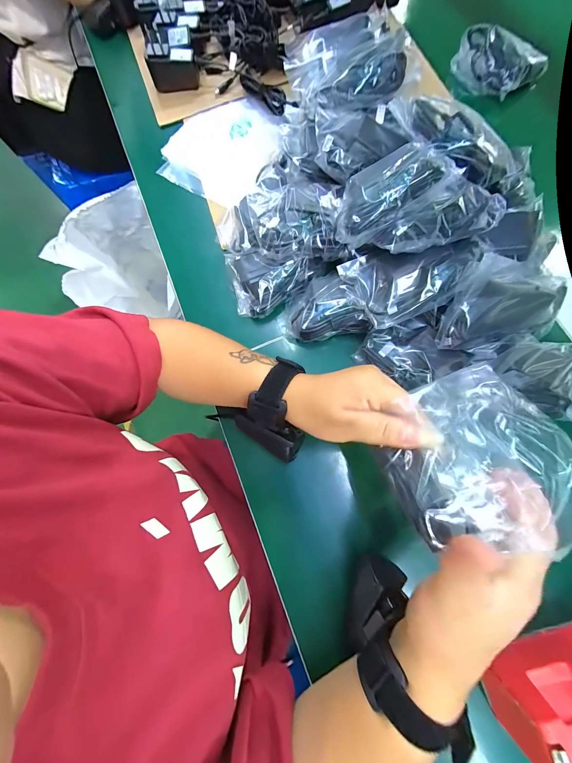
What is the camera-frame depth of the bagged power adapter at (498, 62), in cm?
41.3
